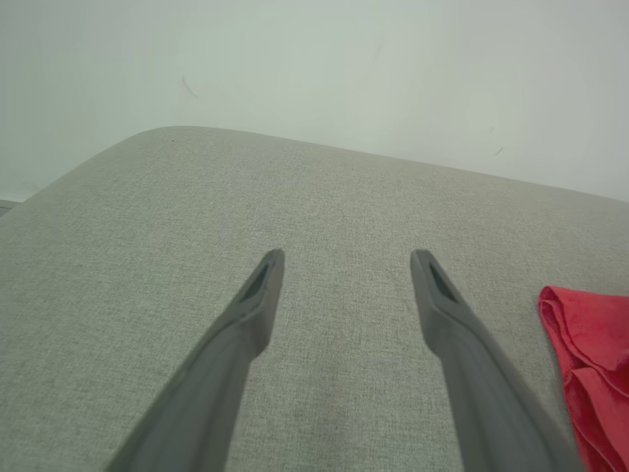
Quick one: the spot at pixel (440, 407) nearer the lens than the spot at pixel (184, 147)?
yep
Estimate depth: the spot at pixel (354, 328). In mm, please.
I'd say 210 mm.
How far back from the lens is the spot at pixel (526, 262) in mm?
Around 266 mm.
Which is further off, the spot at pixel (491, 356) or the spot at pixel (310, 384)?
It would be the spot at pixel (310, 384).
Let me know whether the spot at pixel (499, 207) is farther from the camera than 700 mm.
nope
